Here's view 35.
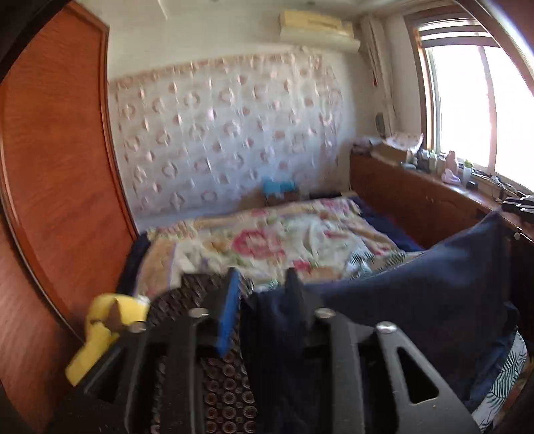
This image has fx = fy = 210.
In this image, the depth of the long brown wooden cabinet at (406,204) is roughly 138 centimetres.
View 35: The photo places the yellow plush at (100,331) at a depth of 29 centimetres.
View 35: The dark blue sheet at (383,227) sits 104 centimetres from the camera.
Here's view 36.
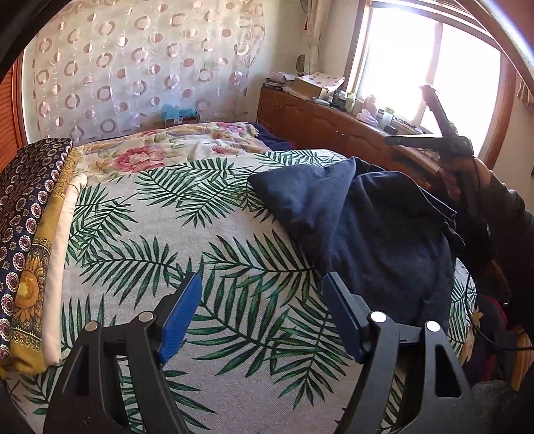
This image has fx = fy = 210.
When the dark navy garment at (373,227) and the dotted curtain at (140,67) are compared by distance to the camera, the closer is the dark navy garment.
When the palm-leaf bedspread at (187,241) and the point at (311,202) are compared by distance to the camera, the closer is the palm-leaf bedspread at (187,241).
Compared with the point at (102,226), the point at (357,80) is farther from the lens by 120 centimetres.
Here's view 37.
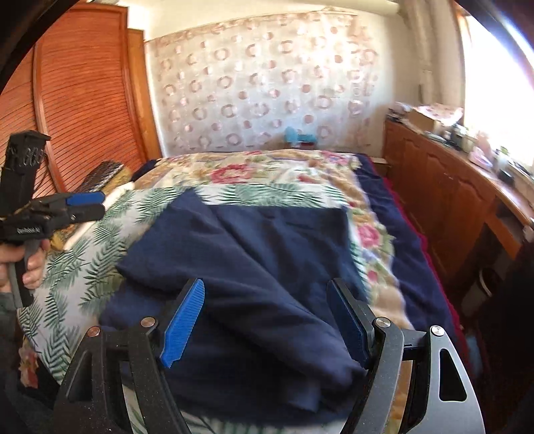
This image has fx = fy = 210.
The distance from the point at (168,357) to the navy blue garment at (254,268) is 14 centimetres.
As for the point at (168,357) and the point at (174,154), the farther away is the point at (174,154).
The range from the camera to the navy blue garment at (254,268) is 20 centimetres.
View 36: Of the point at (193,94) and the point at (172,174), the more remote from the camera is the point at (193,94).
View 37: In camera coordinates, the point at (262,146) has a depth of 196 centimetres.
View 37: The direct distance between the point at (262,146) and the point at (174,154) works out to 103 centimetres.
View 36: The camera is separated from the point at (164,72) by 125 centimetres.
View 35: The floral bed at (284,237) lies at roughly 105 centimetres from the camera.
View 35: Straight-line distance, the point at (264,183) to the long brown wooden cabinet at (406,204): 130 centimetres.
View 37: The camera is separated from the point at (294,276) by 21 centimetres.
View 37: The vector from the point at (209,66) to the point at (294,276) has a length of 212 centimetres.
